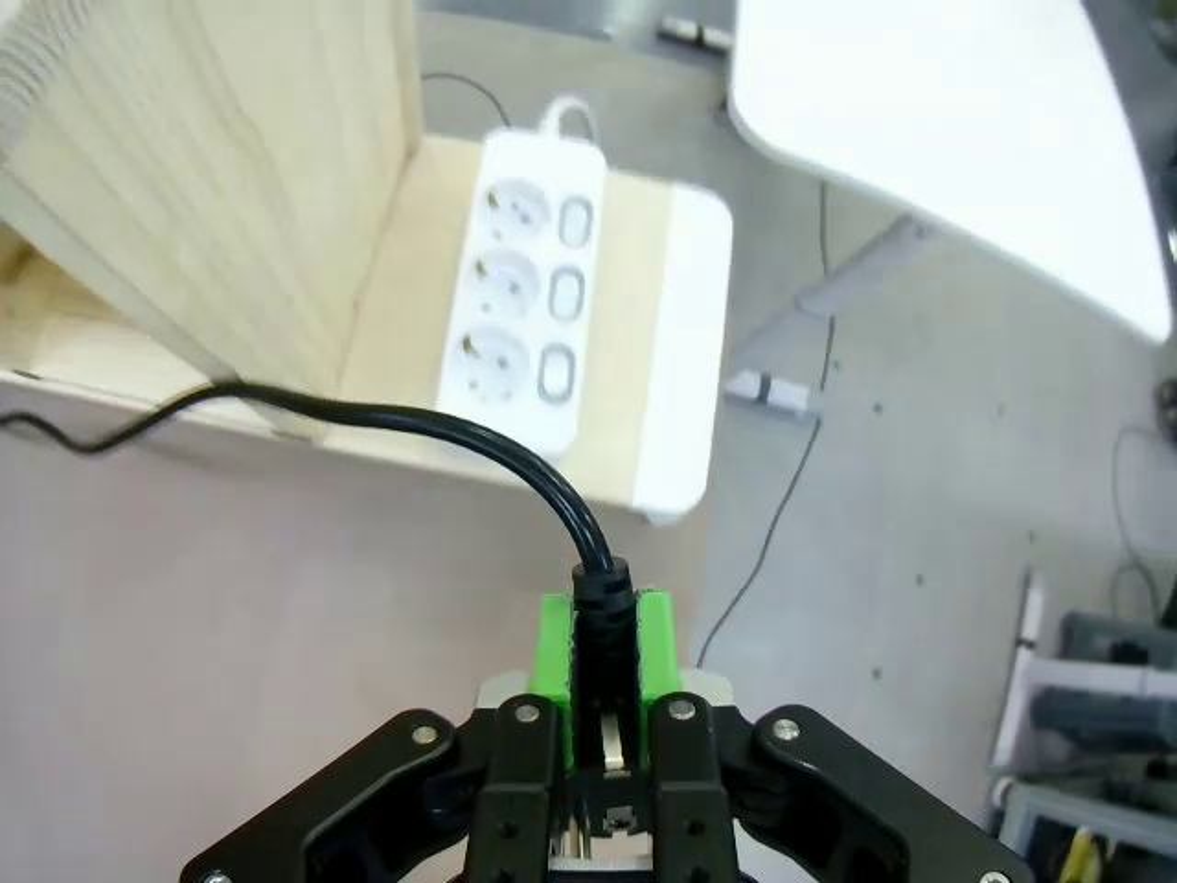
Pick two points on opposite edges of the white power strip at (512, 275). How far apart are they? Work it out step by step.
Physical size ≈ 6.7 cm
Opposite edges: (460, 269), (593, 285)
Apparent size = √((593 - 460)² + (285 - 269)²) = 134 px
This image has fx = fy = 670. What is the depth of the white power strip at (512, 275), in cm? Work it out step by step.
Distance = focal length · physical size / apparent size = 670 · 6.7 / 134 = 33.5 cm
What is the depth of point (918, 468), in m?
1.447
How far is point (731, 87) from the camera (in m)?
0.490
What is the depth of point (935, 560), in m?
1.421
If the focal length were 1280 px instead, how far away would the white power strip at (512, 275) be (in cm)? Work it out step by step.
Distance = focal length · physical size / apparent size = 1280 · 6.7 / 134 = 64.0 cm
